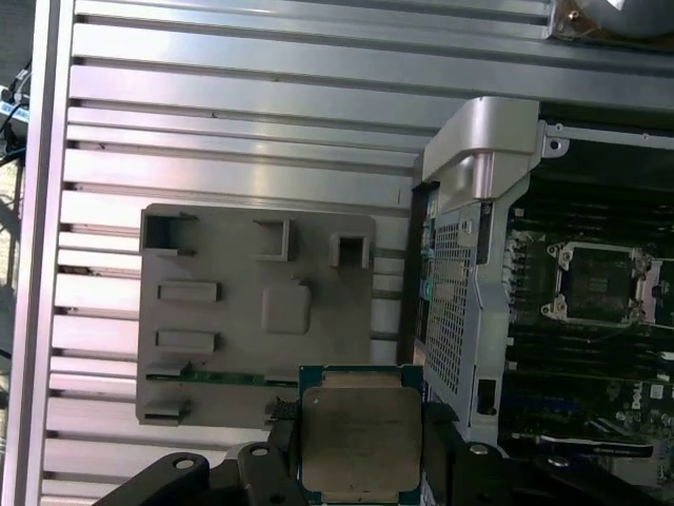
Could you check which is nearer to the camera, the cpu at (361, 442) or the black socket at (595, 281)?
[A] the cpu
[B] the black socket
A
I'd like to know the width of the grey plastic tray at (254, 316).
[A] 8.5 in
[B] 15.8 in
A
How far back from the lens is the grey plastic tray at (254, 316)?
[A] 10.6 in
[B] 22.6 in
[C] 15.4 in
C
